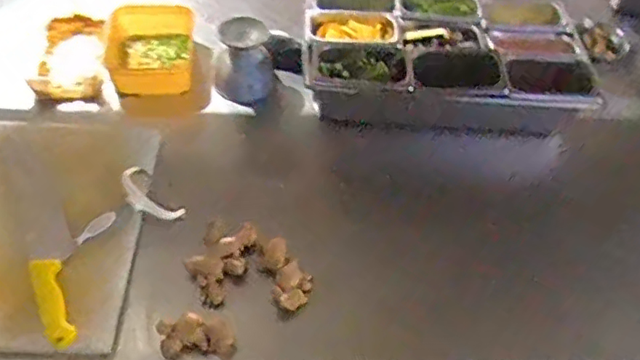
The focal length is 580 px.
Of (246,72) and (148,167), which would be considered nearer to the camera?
(148,167)

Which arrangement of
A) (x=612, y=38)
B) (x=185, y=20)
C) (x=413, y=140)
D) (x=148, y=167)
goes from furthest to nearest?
(x=612, y=38)
(x=185, y=20)
(x=413, y=140)
(x=148, y=167)

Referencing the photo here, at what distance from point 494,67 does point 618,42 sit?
452 millimetres

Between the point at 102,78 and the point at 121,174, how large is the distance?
239 millimetres

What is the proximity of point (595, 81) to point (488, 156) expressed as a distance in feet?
0.94

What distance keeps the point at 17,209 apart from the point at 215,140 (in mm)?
378

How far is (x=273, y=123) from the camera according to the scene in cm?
109.0

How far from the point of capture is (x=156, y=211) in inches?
34.66

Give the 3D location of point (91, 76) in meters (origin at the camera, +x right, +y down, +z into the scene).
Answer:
(-0.428, -0.195, 1.077)

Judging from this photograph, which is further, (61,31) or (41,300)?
(61,31)

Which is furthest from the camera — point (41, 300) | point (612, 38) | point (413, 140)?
point (612, 38)

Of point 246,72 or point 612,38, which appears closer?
point 246,72

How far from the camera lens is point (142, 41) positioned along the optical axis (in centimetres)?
113.6

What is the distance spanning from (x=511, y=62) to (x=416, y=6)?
0.832 feet

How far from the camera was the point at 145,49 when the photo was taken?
1131 millimetres

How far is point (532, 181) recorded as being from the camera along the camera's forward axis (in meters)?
1.06

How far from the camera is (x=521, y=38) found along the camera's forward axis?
1082mm

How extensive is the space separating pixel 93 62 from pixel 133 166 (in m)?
0.29

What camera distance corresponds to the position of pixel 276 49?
3.572 ft

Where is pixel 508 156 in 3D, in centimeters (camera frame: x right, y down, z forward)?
(33.4, -4.3, 102.3)

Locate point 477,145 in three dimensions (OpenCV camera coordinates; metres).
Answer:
(0.278, -0.060, 1.019)

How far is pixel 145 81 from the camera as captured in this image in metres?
1.08

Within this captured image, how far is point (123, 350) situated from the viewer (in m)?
0.76
